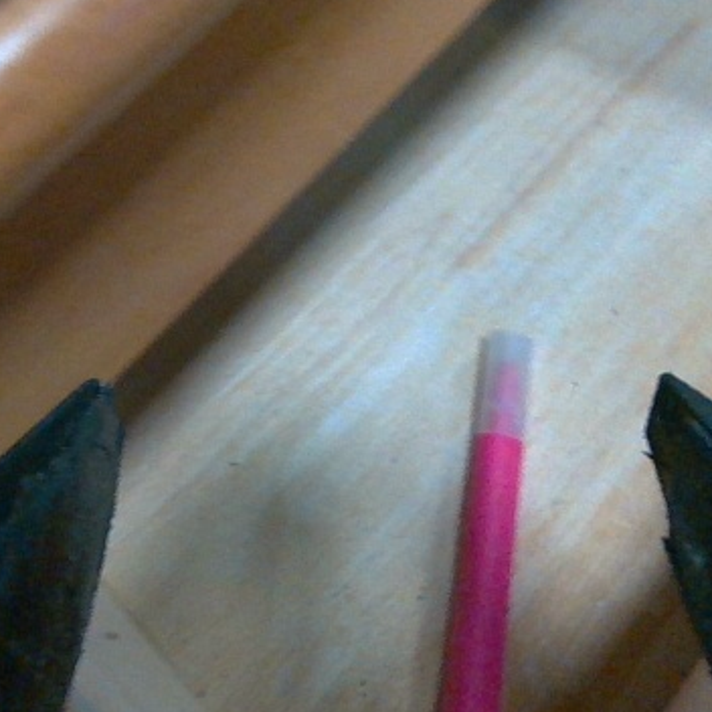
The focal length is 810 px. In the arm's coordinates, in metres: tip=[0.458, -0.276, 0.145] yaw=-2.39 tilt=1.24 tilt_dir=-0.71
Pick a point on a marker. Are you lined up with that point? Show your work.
Marker: pixel (486, 559)
Spot straight below the gripper: (485, 691)
Offset right in the picture ≈ 0.006 m
Offset up in the picture ≈ 0.034 m
Picture right, in the arm's axes = (cos(yaw), sin(yaw)) = (cos(-2.39), sin(-2.39)) = (-0.731, -0.683)
Picture up, in the arm's axes = (-sin(yaw), cos(yaw)) = (0.683, -0.731)
Move = offset right × picture right + offset up × picture up = 0.006 × (-0.731, -0.683) + 0.034 × (0.683, -0.731) = (0.019, -0.029) m
Goal = tip + move = (0.458, -0.276) + (0.019, -0.029) = (0.477, -0.305) m
Length of the move = √(0.019² + (-0.029)²) = 0.035 m
Lined up (within 0.02 m)? 0.035 ≥ 0.02, so no
